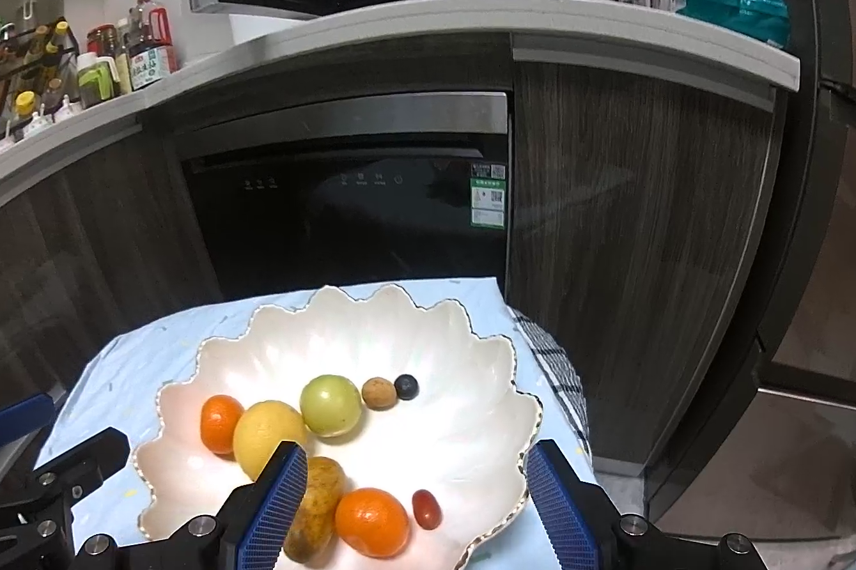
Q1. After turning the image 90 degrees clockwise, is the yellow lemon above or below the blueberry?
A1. above

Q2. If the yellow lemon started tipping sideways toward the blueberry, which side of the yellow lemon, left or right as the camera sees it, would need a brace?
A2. right

